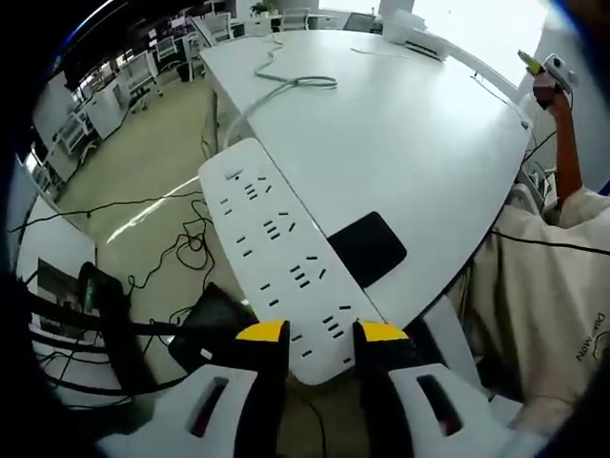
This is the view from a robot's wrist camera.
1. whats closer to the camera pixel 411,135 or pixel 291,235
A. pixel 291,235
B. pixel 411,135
A
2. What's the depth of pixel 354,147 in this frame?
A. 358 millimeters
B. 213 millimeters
B
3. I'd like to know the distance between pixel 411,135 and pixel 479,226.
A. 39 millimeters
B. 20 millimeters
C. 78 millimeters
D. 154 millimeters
D
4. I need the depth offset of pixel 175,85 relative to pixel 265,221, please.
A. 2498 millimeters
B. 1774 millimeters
B
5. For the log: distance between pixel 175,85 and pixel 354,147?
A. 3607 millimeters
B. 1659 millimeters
A
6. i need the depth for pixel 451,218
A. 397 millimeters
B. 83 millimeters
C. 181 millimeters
C
